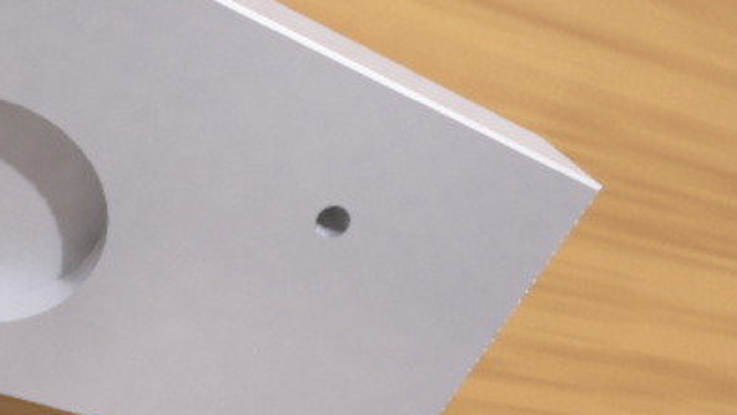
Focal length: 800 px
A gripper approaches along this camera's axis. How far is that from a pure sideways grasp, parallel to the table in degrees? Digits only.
60
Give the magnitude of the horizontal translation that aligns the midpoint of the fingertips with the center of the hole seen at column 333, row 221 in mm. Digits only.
23
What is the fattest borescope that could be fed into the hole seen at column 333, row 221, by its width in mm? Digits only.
4
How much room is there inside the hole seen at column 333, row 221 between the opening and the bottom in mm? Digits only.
6
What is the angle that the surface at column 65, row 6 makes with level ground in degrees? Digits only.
0
